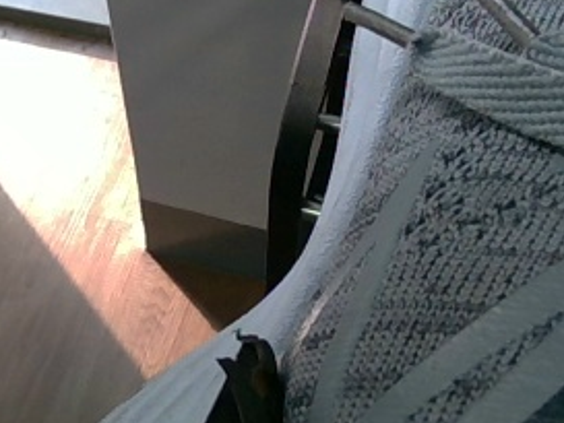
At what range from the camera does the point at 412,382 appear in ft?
0.270

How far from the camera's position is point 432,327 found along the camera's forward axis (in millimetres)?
85

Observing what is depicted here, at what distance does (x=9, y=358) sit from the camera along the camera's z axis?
34.78 inches

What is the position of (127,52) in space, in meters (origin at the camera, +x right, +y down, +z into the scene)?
(-0.124, -0.127, 0.646)

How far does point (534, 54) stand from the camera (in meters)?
0.099

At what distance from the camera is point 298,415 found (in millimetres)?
89

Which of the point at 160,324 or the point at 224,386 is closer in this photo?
the point at 224,386

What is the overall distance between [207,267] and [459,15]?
2.650ft

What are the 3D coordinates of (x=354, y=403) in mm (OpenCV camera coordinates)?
(7, 19, 85)

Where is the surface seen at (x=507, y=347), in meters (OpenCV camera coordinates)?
(0.021, 0.013, 0.080)

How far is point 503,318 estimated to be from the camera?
0.268ft

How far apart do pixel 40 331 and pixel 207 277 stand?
19.7 centimetres

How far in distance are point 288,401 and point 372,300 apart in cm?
1.5

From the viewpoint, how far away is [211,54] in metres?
0.613

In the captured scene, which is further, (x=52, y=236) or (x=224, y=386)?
(x=52, y=236)

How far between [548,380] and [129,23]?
1.900ft

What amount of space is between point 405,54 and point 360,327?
0.043m

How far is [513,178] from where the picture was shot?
9.1 cm

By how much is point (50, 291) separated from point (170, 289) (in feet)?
0.452

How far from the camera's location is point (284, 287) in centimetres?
11.5
